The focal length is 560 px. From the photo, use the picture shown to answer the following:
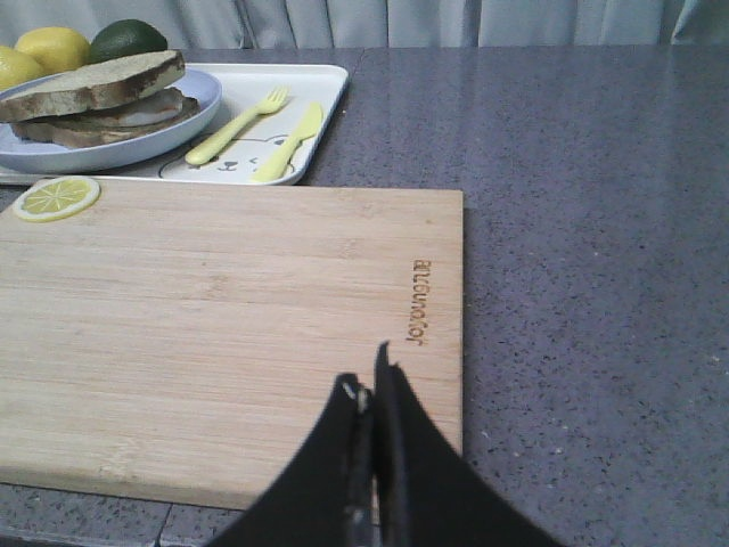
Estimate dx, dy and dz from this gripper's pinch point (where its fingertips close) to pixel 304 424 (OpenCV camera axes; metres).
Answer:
(-0.028, 0.042, 0.136)

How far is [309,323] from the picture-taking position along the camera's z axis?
30.1cm

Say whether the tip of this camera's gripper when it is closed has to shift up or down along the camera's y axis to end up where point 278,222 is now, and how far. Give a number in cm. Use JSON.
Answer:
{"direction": "up", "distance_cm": 5.7}

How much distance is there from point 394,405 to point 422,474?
0.020m

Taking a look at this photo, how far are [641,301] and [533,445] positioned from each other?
125mm

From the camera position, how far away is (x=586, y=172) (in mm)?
444

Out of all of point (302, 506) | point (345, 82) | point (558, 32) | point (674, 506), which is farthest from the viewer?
point (558, 32)

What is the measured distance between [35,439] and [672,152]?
484 mm

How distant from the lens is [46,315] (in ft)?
1.046

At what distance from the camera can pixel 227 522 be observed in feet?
0.773

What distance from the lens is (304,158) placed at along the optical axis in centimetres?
45.7

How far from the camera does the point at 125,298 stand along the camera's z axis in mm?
327

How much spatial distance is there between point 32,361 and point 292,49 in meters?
0.552

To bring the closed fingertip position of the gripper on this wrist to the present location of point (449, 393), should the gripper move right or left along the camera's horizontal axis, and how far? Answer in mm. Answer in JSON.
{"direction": "right", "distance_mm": 38}

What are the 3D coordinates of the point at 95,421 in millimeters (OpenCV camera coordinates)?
(-122, 74, 260)

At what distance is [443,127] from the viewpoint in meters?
0.524

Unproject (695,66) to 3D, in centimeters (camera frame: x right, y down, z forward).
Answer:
(36.2, -20.9, 61.2)

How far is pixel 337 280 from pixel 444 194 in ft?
0.379

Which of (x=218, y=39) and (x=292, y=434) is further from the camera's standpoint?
(x=218, y=39)

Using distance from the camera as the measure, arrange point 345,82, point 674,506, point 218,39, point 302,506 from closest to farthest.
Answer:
point 302,506 < point 674,506 < point 345,82 < point 218,39

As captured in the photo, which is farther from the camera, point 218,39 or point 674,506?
point 218,39

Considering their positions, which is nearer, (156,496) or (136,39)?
(156,496)

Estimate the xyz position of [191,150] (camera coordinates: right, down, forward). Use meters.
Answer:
(-0.145, -0.094, 0.483)

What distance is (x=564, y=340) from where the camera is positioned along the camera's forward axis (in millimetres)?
305

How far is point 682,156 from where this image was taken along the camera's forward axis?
0.457 m

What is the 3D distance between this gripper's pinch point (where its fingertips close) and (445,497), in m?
0.047

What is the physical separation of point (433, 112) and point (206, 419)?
393 millimetres
